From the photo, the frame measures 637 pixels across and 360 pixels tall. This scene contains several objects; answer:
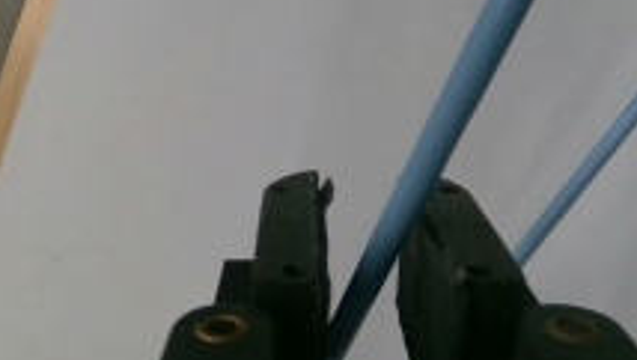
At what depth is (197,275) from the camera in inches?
10.56

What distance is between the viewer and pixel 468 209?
0.313 feet

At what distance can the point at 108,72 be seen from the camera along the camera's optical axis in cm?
35.4

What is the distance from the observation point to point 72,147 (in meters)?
0.355

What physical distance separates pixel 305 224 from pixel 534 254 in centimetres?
11.6

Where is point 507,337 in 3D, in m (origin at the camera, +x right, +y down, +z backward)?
(0.023, 0.019, -0.078)

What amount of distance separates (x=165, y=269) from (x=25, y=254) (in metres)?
0.120

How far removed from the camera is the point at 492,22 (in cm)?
7.5

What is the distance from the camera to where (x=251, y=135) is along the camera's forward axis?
0.893 feet

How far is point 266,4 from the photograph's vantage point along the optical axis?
0.949 ft

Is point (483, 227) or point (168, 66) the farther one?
point (168, 66)

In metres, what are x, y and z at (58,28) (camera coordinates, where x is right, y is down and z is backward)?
(-0.166, -0.096, -0.405)

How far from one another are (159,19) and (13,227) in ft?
0.490

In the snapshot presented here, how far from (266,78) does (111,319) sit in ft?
0.431

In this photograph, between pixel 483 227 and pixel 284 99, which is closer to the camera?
pixel 483 227

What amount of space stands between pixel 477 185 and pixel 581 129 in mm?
34

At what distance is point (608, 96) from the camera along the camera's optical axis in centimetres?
18.9

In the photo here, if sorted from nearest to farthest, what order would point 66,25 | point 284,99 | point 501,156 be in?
point 501,156
point 284,99
point 66,25

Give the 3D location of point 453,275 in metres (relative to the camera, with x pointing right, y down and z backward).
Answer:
(0.016, 0.012, -0.079)

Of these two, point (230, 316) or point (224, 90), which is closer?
point (230, 316)

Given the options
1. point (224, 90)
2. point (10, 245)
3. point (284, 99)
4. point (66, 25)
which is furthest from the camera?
point (66, 25)

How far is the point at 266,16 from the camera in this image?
28.7 cm

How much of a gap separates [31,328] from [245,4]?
0.200 meters
